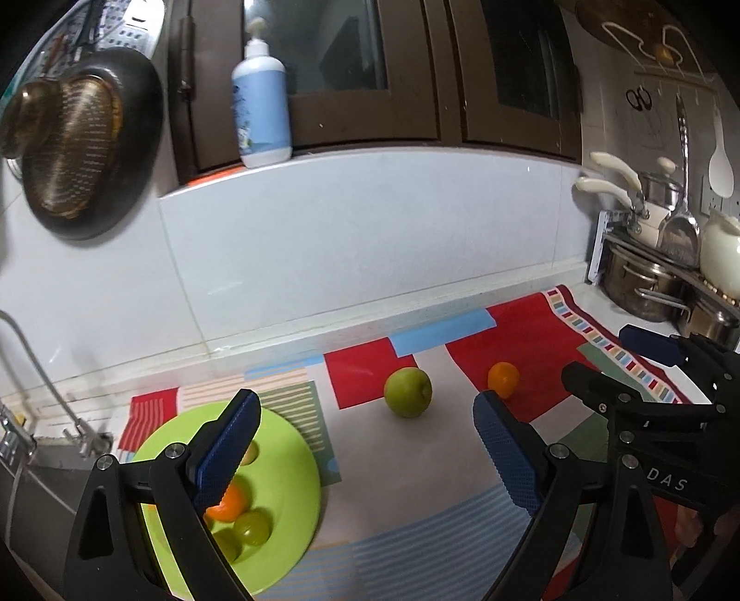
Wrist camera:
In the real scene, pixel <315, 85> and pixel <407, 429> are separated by 0.427 metres, point to point.
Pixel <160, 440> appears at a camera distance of 0.233 metres.
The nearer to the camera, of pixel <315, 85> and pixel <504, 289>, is pixel <315, 85>.
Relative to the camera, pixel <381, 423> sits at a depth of 0.275 metres.
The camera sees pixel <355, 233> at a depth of 0.321 metres.
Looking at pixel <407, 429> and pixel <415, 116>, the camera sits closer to pixel <407, 429>.
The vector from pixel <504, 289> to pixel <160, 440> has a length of 0.519 metres.
